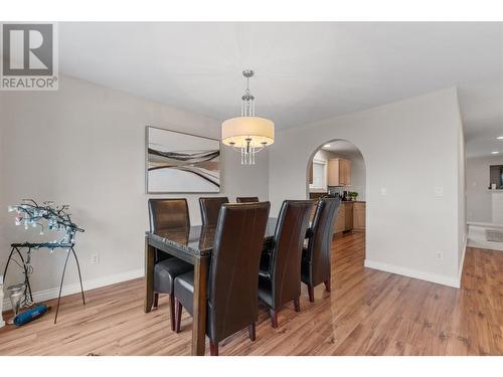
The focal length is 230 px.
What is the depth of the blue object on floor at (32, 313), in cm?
189.1
